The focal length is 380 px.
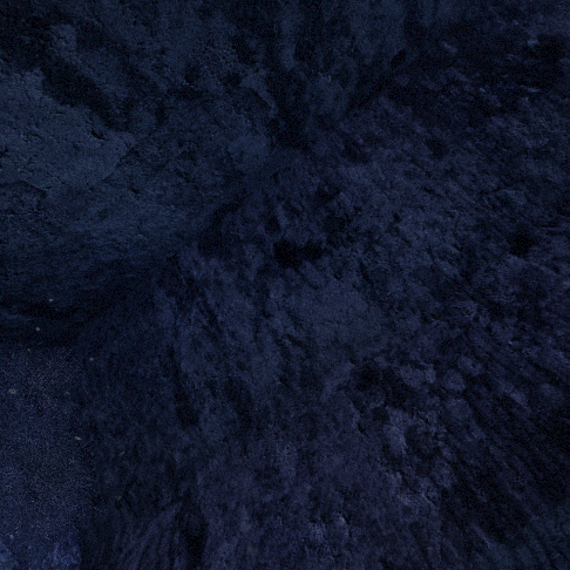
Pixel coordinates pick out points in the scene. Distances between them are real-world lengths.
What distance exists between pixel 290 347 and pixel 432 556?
1699 millimetres

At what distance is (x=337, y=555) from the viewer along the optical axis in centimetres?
207

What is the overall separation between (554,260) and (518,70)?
1879mm

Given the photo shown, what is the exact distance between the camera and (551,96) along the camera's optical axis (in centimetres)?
300

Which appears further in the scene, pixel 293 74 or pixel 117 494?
pixel 117 494

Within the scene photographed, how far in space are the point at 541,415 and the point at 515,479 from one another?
35cm

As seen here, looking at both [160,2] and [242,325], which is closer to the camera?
[160,2]

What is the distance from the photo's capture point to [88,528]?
3.41 meters

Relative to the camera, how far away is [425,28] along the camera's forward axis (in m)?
3.27

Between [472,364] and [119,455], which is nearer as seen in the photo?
[472,364]

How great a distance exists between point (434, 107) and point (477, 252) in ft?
4.85

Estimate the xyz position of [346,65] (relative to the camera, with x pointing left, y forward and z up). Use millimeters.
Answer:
(-538, 3124, 1914)

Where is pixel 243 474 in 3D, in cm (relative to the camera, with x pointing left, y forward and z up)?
(30, 285, -137)

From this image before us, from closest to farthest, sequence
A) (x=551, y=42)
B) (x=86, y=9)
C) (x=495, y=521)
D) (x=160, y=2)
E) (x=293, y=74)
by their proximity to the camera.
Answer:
(x=495, y=521) → (x=86, y=9) → (x=160, y=2) → (x=293, y=74) → (x=551, y=42)

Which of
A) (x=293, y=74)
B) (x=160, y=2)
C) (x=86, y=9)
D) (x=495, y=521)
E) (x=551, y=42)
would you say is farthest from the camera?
(x=551, y=42)

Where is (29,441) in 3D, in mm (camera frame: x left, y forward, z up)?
(2103, 3262, -1282)

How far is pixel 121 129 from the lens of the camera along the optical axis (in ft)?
8.34

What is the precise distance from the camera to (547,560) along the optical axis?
5.96 feet

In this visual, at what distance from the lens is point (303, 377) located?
3107mm

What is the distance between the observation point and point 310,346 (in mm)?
3156

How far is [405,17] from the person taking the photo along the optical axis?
10.00 ft

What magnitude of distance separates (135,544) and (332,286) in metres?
2.52

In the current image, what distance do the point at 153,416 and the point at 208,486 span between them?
2.78ft
